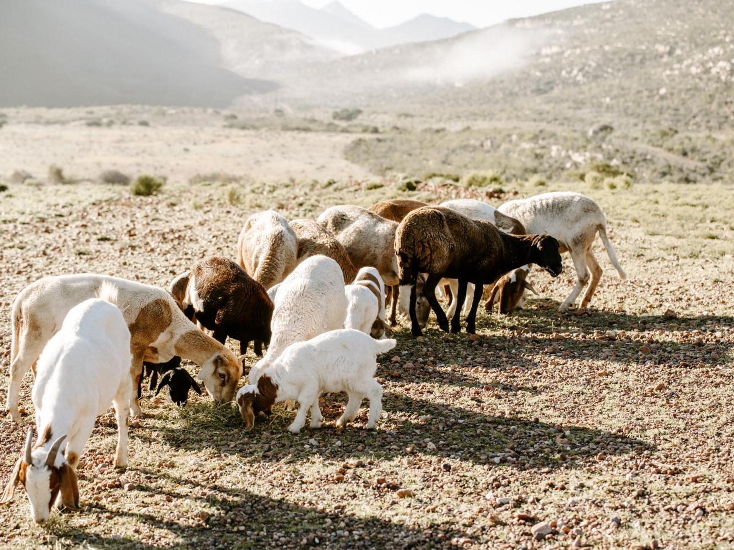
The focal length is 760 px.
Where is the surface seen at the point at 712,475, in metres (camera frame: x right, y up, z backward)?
(2.76, -1.60, -6.12)

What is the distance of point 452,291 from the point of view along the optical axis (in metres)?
12.2

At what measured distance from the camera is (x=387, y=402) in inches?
320

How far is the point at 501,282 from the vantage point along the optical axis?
11929 millimetres

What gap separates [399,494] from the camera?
608 centimetres

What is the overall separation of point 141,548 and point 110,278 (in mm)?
3590

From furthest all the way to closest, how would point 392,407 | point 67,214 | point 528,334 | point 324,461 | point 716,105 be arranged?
point 716,105, point 67,214, point 528,334, point 392,407, point 324,461

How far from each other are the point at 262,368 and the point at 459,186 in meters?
15.8

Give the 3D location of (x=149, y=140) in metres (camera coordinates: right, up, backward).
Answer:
(-16.01, 9.95, -56.29)

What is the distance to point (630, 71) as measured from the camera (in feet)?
217

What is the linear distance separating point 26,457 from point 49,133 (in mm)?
62009

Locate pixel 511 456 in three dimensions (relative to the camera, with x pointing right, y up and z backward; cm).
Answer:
(127, -159, -673)

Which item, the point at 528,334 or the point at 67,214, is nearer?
the point at 528,334

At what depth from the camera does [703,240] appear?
51.4 feet

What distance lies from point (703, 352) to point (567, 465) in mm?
3725

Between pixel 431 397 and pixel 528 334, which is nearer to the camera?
pixel 431 397

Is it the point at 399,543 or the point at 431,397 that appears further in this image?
the point at 431,397

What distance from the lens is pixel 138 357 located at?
8140 mm

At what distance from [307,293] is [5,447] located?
3410 mm

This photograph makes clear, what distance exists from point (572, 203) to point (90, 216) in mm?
12395

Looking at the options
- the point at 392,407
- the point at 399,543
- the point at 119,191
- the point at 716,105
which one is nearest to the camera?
the point at 399,543

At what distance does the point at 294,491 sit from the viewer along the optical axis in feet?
20.4

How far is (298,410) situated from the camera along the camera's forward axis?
25.6ft
